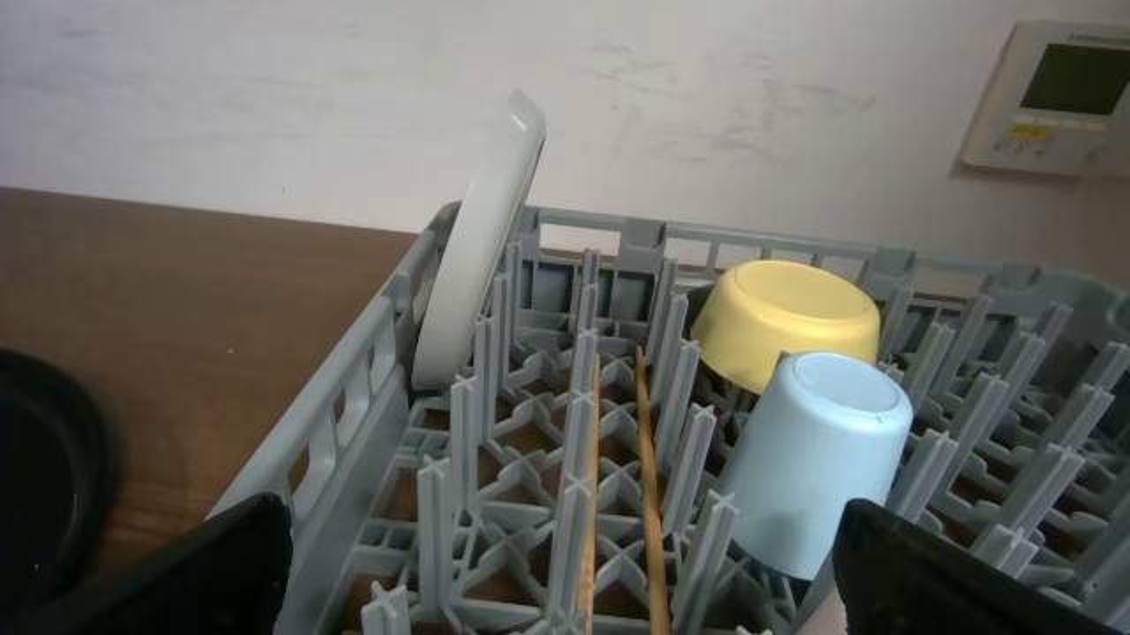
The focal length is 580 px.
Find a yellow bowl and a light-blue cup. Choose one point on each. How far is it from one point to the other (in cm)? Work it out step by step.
Yellow bowl: pixel (783, 307), depth ≈ 33.4 cm
Light-blue cup: pixel (814, 459), depth ≈ 23.5 cm
Difference in the image plane ≈ 6.9 cm
Depth difference = 33.4 - 23.5 = 9.9 cm
Straight-line distance = √(difference in the image plane² + depth difference²) = √(6.9² + 9.9²) = 12.1 cm
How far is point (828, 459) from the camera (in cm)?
23.2
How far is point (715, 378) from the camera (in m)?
0.36
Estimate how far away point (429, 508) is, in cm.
22.1
